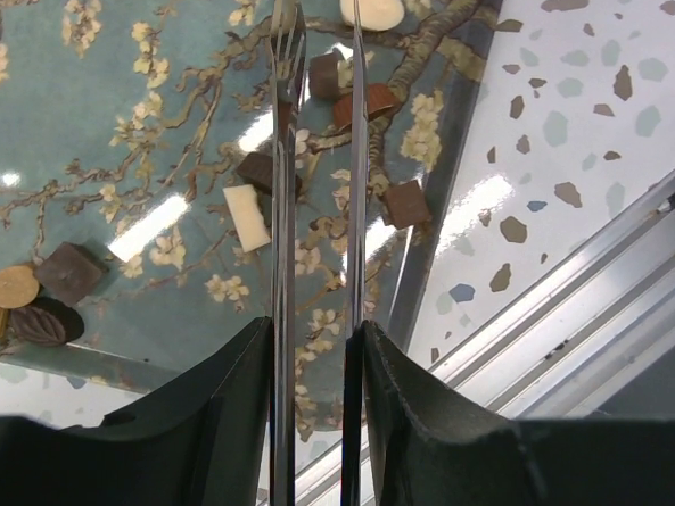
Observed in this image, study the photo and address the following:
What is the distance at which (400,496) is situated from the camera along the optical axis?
62 mm

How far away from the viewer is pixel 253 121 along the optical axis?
0.823ft

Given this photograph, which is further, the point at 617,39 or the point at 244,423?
the point at 617,39

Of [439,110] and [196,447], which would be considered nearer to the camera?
[196,447]

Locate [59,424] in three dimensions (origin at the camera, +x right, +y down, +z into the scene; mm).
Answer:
(-169, 105, 268)

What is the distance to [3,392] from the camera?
0.27 meters

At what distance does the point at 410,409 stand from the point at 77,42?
27.0 centimetres

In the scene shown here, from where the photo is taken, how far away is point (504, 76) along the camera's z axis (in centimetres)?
26.3

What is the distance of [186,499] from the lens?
0.06 meters

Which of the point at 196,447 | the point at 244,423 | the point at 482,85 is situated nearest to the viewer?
the point at 196,447

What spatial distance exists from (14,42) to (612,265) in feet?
1.22

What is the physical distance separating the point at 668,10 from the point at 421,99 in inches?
6.36

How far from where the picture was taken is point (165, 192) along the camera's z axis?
0.25 metres

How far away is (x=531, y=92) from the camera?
26.4 cm

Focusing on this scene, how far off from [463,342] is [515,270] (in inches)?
2.17

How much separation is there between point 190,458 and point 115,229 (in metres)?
0.22

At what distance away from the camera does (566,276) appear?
0.27m

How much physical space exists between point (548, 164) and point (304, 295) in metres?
0.17

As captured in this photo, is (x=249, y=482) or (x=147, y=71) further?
(x=147, y=71)

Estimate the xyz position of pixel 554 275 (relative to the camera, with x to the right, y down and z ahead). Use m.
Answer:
(0.136, 0.014, 0.274)

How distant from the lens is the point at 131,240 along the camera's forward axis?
255mm

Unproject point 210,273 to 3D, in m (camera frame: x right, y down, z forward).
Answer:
(-0.074, 0.012, 0.259)

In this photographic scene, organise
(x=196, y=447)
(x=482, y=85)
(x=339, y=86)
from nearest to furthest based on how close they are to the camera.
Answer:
(x=196, y=447)
(x=339, y=86)
(x=482, y=85)
